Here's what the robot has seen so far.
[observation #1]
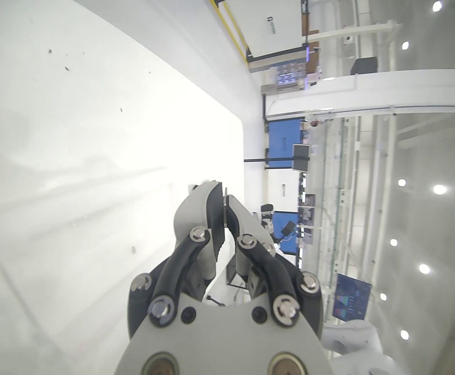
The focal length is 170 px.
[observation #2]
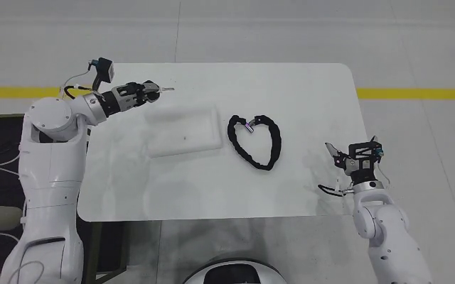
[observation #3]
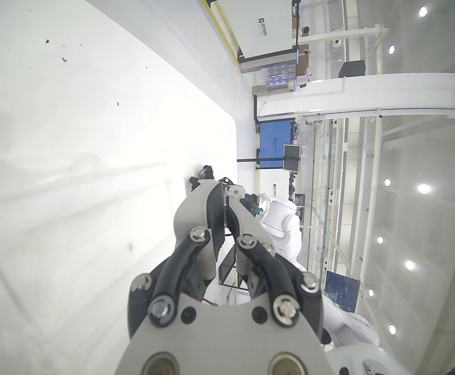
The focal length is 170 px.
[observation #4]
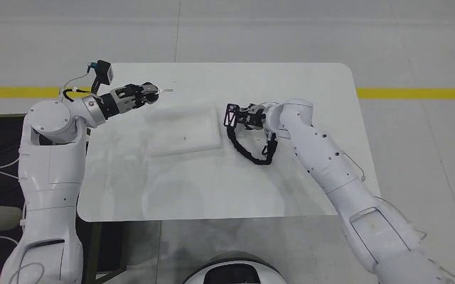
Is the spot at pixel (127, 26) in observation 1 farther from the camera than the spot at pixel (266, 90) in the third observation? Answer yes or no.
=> no
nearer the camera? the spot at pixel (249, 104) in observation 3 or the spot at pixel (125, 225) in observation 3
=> the spot at pixel (125, 225) in observation 3
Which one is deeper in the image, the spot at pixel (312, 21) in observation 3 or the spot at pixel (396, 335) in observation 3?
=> the spot at pixel (312, 21) in observation 3
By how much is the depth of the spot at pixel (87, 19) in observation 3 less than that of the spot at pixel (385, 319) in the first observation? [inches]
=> 169.2 inches
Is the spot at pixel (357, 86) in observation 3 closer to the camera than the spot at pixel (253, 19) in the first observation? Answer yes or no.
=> no
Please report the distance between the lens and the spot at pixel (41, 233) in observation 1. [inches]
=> 6.3 inches
